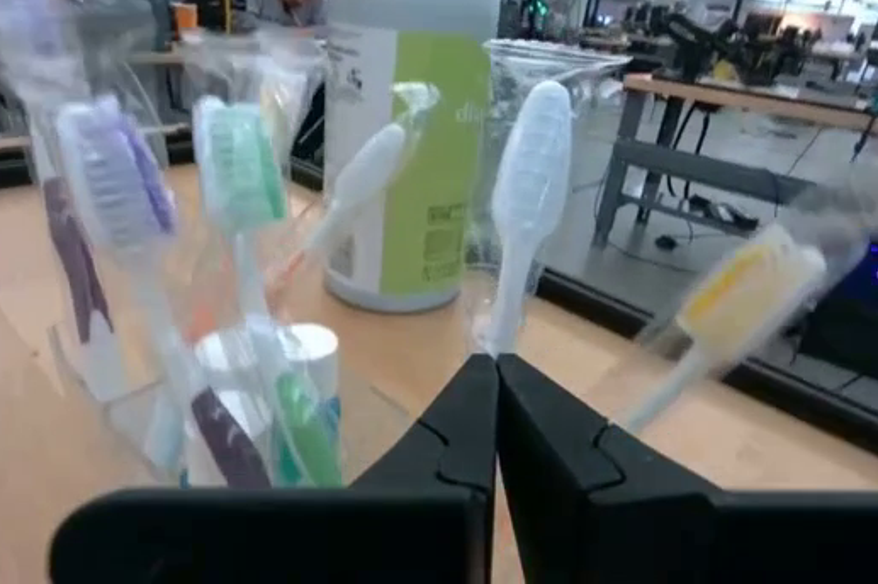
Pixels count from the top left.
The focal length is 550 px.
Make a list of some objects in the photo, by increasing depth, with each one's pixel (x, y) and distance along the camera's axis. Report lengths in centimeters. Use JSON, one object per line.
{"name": "green toothbrush", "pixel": [242, 184], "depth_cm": 12.2}
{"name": "orange cup", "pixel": [187, 19], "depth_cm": 217.6}

